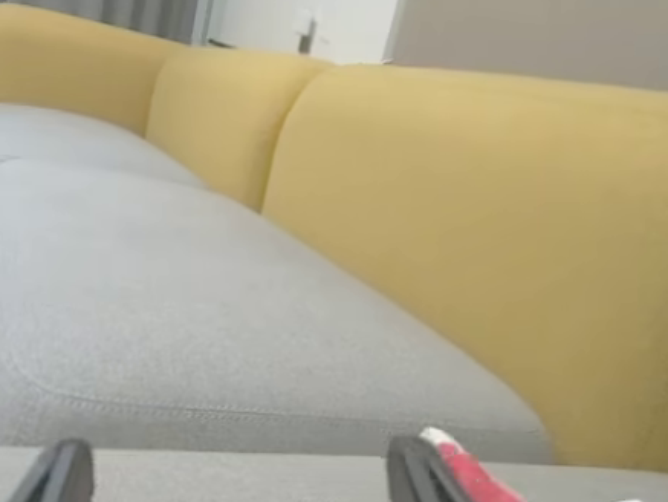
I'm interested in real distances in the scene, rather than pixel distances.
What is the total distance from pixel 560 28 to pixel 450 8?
374 millimetres

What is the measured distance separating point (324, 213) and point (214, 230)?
0.341 metres

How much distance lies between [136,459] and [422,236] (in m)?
0.790

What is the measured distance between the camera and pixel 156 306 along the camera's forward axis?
2.290ft

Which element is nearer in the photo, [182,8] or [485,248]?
[485,248]

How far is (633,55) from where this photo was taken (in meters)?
1.306

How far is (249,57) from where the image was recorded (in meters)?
2.024

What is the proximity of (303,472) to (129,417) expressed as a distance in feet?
0.638

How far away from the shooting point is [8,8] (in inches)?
103.12

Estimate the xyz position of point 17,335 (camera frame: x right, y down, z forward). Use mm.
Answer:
(-269, 69, 612)

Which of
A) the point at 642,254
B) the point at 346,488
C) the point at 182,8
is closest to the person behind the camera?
the point at 346,488

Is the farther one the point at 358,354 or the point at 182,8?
the point at 182,8

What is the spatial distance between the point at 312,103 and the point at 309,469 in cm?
123.0

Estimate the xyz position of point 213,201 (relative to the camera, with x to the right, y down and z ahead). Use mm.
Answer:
(-228, -91, 1437)

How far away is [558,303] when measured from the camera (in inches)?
34.14

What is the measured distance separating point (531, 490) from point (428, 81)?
904mm

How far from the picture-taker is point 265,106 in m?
1.747

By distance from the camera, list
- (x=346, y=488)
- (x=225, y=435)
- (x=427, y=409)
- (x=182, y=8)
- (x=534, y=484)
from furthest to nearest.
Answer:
(x=182, y=8)
(x=427, y=409)
(x=225, y=435)
(x=534, y=484)
(x=346, y=488)

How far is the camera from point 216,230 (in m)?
1.124

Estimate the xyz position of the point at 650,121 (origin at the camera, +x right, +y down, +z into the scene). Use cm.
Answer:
(32.5, -12.8, 86.2)

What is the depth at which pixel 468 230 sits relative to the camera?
3.398ft

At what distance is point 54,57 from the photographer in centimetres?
259.6

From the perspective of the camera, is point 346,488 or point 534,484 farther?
point 534,484
